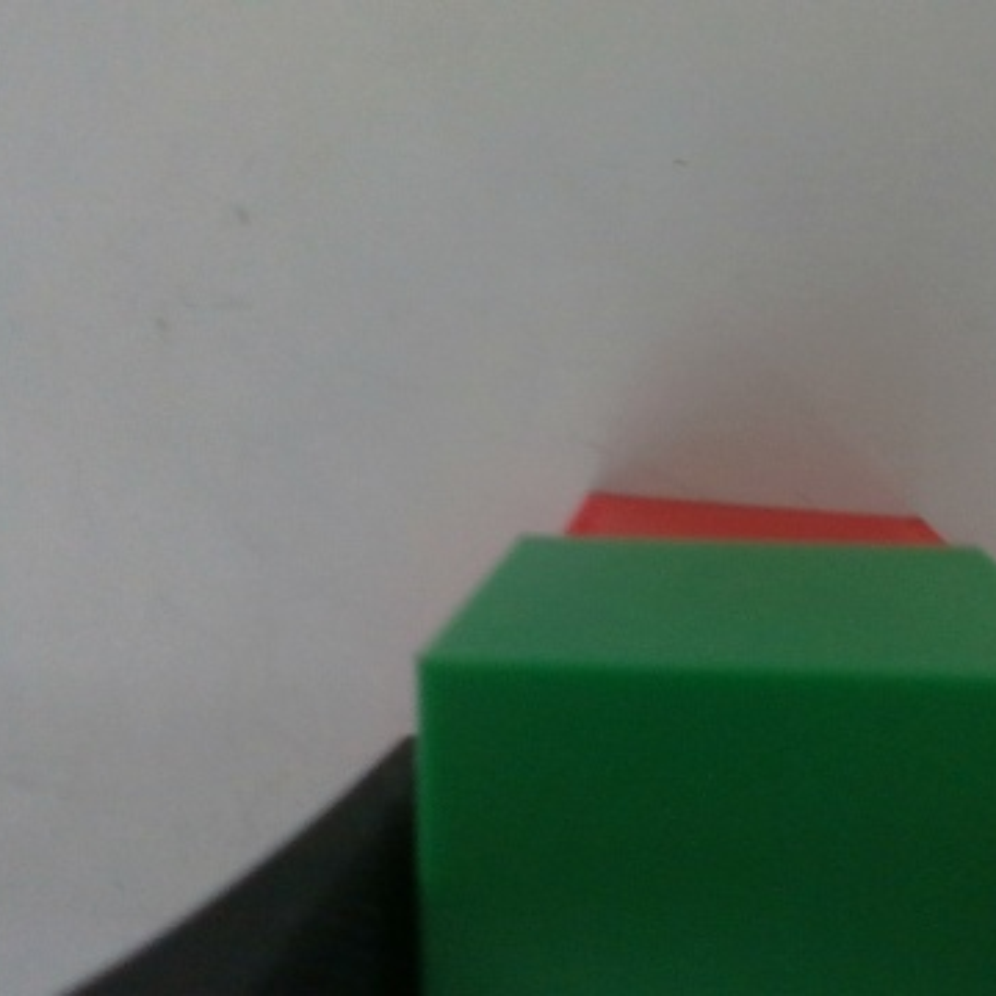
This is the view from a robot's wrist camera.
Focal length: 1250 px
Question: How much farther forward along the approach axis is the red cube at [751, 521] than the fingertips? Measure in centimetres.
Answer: 6.9

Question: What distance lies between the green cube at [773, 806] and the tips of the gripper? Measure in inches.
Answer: 1.2

